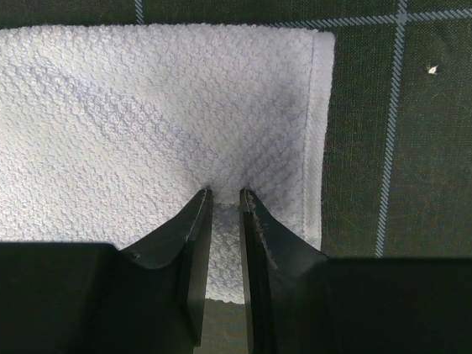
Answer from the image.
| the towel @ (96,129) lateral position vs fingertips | left: 5.9 cm |
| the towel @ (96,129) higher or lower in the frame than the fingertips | higher |
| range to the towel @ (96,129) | 14.9 cm |
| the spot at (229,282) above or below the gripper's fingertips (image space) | below |
